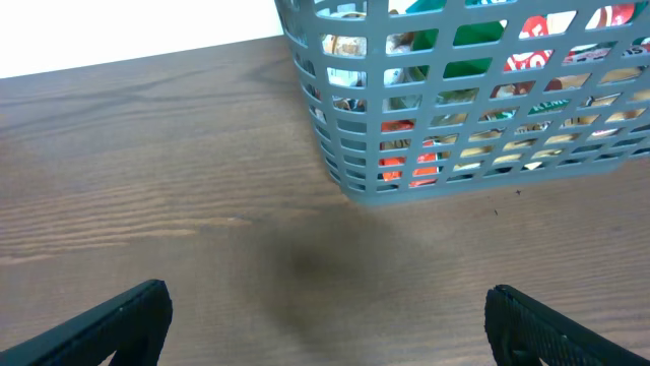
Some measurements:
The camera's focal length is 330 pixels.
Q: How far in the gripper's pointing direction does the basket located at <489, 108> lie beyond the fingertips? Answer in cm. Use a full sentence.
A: Measured along the approach axis, the fingertips are short of the basket located at <489, 108> by 15.1 cm.
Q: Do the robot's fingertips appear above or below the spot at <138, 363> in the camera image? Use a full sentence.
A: The robot's fingertips appear above the spot at <138, 363> in the camera image.
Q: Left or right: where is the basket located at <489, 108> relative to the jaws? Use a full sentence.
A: The lateral correction needed for the basket located at <489, 108> is to the right.
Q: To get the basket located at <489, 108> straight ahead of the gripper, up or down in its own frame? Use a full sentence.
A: In the gripper's frame, pointing straight at the basket located at <489, 108> requires the gripper to move up.
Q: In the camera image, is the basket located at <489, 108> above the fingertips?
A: Yes.
